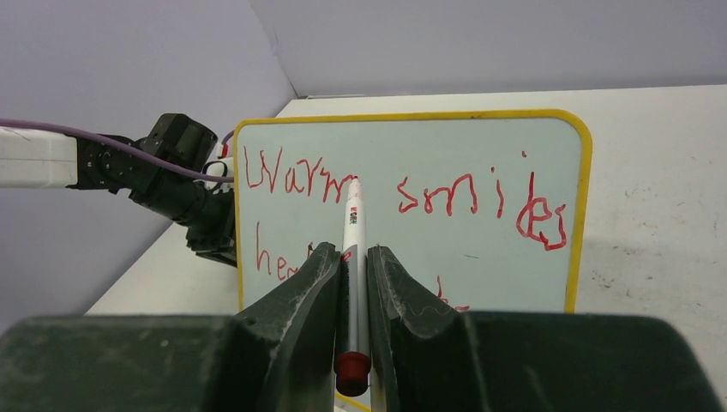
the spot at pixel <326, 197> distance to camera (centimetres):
35.0
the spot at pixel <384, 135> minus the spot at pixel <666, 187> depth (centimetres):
-13.2
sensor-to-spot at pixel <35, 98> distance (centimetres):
57.5
